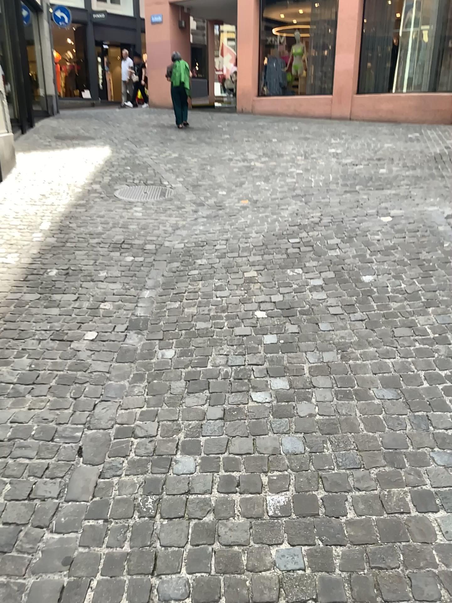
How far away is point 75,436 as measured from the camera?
85.4 inches

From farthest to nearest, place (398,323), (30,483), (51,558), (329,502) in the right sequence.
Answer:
(398,323) > (30,483) > (329,502) > (51,558)

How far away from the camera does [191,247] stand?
13.7 feet

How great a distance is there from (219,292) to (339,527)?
195 cm

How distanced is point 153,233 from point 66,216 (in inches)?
41.7

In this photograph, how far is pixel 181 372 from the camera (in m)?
2.58

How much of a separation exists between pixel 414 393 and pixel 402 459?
1.44 ft

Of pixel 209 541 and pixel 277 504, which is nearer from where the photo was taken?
pixel 209 541

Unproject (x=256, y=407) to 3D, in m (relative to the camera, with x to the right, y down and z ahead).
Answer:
(0.14, 0.51, 2.28)

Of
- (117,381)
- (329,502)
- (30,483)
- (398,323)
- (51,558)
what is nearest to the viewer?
(51,558)

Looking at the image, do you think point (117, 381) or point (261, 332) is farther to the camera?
point (261, 332)

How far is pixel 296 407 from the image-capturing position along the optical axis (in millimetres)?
2258

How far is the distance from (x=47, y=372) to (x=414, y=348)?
75.4 inches

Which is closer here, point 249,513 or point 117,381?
point 249,513

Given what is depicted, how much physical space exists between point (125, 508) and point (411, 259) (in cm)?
271

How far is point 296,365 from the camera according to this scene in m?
2.56

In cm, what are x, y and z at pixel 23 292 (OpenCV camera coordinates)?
(-140, -2, 348)

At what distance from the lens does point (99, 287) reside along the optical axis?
354 centimetres

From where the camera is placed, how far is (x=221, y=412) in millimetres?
2270

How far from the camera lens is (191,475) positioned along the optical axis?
1.94m

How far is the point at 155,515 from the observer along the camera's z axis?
1775mm

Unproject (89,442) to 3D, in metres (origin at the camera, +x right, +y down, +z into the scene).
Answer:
(-0.58, 0.63, 2.13)

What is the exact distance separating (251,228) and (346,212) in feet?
2.96
